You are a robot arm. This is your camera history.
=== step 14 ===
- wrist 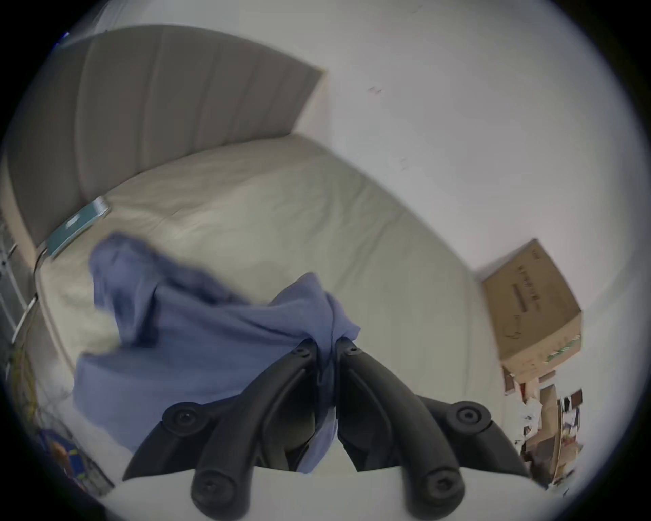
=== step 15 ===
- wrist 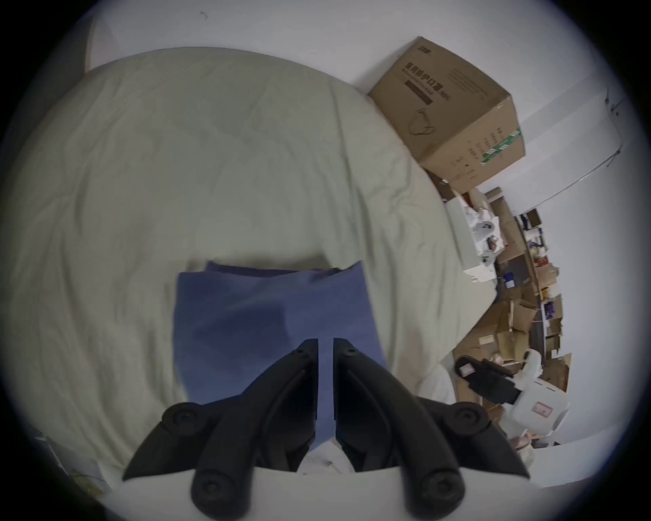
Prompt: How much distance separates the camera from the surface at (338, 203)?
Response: 0.309 meters, roughly.

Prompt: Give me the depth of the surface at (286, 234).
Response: Somewhere near 0.242 meters.

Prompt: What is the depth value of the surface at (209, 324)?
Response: 0.149 meters, roughly.

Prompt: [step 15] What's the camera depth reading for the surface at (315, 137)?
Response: 0.353 meters or so.

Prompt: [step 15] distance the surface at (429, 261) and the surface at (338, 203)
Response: My estimate is 0.255 meters.

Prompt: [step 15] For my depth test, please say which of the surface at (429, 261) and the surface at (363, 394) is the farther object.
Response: Looks like the surface at (429, 261).

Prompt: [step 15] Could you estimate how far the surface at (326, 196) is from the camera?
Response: The depth is 0.301 meters.

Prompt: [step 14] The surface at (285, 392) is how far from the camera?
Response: It's about 0.063 meters away.

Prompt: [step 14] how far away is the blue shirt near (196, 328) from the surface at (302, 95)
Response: Just about 0.933 meters.

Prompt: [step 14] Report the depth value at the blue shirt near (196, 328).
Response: About 0.193 meters from the camera.

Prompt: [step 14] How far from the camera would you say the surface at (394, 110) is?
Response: 0.690 meters.

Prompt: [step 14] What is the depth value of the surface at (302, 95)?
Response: 0.641 meters or so.

